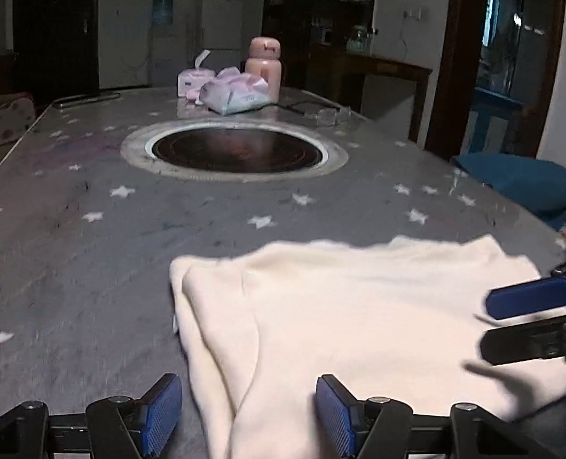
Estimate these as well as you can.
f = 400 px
In this image, the depth of pixel (340,176) is roughly 477 millimetres.
Taking depth into account, pixel (527,373) and pixel (509,83) are 4078 millimetres apart.
In this image, the depth of pixel (461,21) is roughly 2106 millimetres.
The distance of pixel (545,263) from pixel (340,176) is about 260 millimetres.
Comparing pixel (509,83) with pixel (527,373), the nearer to the camera is pixel (527,373).
From the lens, pixel (479,39) is about 2217 millimetres away.
From the lens, pixel (545,263) is about 353 millimetres away.
